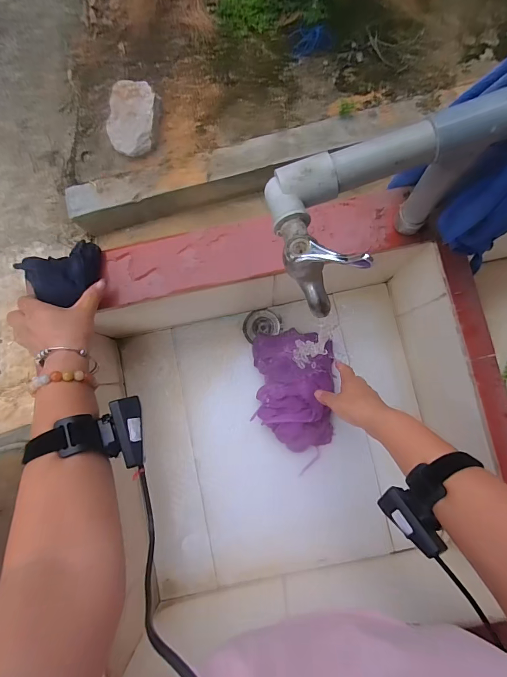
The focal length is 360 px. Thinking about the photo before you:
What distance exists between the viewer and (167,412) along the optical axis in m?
0.63

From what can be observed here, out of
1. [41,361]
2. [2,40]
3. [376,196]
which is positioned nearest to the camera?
[41,361]

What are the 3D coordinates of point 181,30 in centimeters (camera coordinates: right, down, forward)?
(-28.2, -121.2, 141.3)

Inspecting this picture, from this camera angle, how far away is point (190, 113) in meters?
1.39

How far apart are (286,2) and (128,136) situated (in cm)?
82.9

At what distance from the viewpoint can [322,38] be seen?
1.39 metres

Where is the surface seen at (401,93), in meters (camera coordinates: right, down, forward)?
(0.554, -0.916, 1.343)

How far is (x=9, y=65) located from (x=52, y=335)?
1.70 meters

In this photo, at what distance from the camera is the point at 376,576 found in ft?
1.78

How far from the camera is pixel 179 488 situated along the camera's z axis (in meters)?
0.62

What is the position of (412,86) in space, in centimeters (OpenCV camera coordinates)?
(59.1, -94.0, 133.7)

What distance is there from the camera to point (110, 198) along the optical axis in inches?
54.27

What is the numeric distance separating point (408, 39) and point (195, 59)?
32.44 inches

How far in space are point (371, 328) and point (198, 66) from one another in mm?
1374

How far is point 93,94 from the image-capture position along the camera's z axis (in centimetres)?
144.6

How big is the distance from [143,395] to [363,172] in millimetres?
510

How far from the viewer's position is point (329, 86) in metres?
1.38

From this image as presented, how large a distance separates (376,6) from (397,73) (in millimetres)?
308

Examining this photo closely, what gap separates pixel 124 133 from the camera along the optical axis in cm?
134.7

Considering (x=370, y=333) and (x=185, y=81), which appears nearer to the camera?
(x=370, y=333)

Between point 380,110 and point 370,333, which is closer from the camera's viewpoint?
point 370,333

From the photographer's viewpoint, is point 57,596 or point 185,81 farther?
point 185,81

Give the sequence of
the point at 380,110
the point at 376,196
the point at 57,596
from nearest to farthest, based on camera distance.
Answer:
the point at 57,596, the point at 376,196, the point at 380,110
